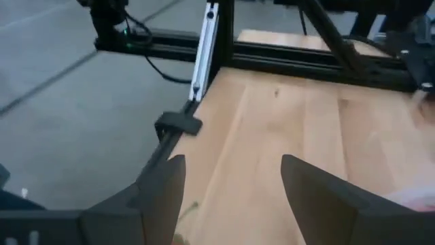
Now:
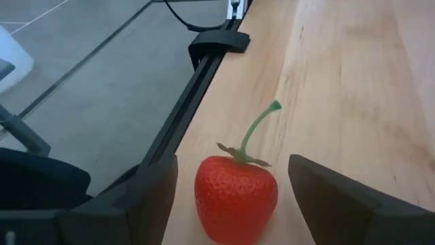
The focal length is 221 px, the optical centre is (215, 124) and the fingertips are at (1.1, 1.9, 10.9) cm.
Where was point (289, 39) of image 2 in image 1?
[230, 128]
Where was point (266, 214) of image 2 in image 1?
out of view
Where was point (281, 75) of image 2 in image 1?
[219, 157]
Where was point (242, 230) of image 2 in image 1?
out of view
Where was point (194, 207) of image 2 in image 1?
out of view
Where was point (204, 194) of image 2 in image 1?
out of view
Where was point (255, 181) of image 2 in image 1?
out of view
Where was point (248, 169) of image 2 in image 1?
out of view
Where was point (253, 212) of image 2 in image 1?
out of view
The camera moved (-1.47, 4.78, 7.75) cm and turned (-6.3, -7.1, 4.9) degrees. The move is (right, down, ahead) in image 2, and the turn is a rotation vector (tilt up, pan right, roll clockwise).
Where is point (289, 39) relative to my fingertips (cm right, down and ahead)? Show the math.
Same point in image 1: (230, 128)
Lens distortion: small
Corrected for the turn = (230, 128) rotated by (6.3, 7.1, -4.9) degrees = (257, 101)
Disparity in y = 101 − 39 = 62 px
Pixels from centre = 101 − 124 = -23 px
Depth = (focal length × move down − pixels from centre × move ahead) ÷ disparity = (221 × 4.78 − (-23) × 7.75) ÷ 62 = (1056.38 − (-178.25)) ÷ 62 = 1234.63 ÷ 62 = 19.9 cm
Right of the camera = (x − centre x) × depth ÷ focal length = (289 − 215) × 19.9 ÷ 221 = 6.7 cm
Down from the camera = (y − centre y) × depth ÷ focal length = (39 − 124) × 19.9 ÷ 221 = -7.7 cm
Offset = (right, down, depth) − fingertips = (6.7, -7.7, 19.9) − (1.1, 1.9, 10.9) = (5.6, -9.6, 9.0) cm
Between the fingers? no
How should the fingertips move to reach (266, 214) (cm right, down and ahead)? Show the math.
Same point in image 1: out of view, so can't triangulate
Estimated depth ≈ 9.8 cm
Right of the camera = (x − centre x) × depth ÷ focal length = (266 − 215) × 9.8 ÷ 221 = 2.3 cm
Down from the camera = (y − centre y) × depth ÷ focal length = (214 − 124) × 9.8 ÷ 221 = 4.0 cm
Offset = (right, down, depth) − fingertips = (2.3, 4.0, 9.8) − (1.1, 1.9, 10.9) = (1.2, 2.1, -1.1) cm
Between the fingers? maybe
